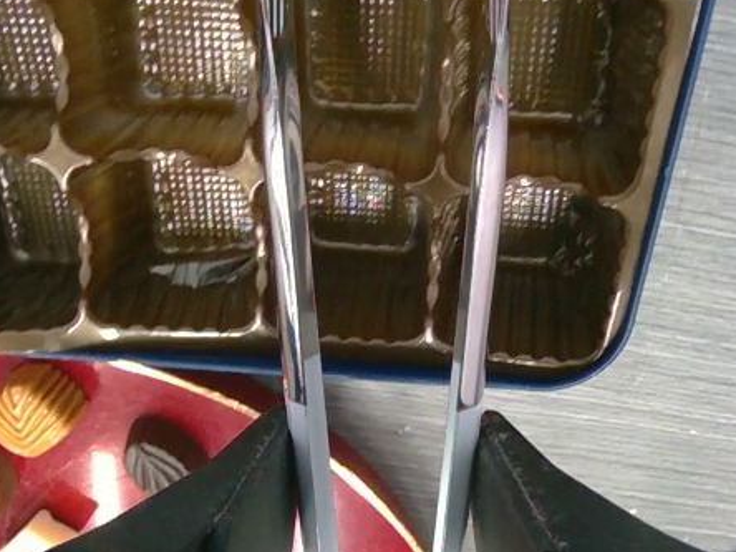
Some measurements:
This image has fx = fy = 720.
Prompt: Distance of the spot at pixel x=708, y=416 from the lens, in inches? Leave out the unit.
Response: 9.5

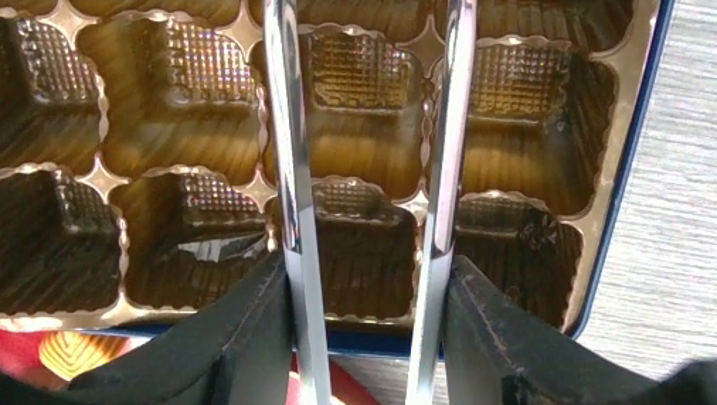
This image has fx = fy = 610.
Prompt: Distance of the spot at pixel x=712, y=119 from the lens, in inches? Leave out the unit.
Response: 7.6

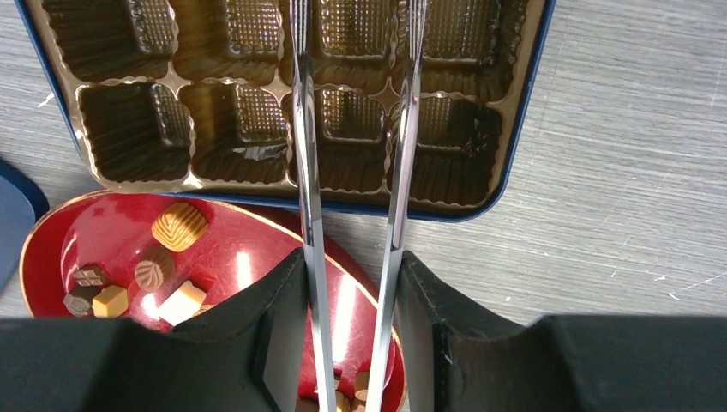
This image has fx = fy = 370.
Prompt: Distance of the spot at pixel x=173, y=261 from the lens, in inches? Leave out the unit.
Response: 10.6

